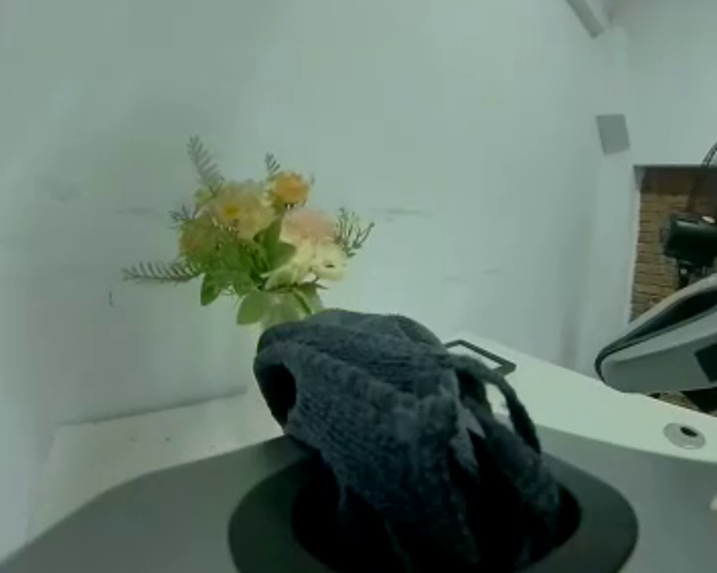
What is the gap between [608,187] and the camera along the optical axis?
121.7 cm

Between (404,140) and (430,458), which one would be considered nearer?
(430,458)

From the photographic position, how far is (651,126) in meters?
1.00

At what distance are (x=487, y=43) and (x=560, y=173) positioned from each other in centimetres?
56.4

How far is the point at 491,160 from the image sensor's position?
703mm

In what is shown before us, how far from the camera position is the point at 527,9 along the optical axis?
2.287 ft

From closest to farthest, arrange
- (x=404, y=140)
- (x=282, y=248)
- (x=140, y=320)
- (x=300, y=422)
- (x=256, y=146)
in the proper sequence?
1. (x=300, y=422)
2. (x=282, y=248)
3. (x=140, y=320)
4. (x=256, y=146)
5. (x=404, y=140)

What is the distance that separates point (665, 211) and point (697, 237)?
0.89 metres

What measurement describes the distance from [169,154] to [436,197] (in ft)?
1.62

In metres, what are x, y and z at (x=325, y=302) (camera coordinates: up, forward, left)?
(-0.028, 0.530, 0.058)

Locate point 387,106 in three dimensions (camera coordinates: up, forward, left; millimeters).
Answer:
(343, 524, -46)

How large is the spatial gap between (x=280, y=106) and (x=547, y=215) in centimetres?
91.4

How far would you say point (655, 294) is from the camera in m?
1.20

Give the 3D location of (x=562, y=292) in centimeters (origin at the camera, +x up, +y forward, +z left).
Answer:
(-3.3, 106.1, -81.8)

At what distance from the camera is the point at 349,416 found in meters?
0.08

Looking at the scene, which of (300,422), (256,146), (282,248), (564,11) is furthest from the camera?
(564,11)

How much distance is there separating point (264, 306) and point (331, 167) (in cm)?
33.5

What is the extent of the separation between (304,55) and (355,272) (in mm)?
379

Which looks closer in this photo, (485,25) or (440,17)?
(440,17)

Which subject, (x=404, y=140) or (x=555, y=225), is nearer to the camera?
(x=404, y=140)

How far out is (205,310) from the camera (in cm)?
43.3

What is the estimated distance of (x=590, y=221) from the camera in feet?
3.81

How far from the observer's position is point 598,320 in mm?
1297
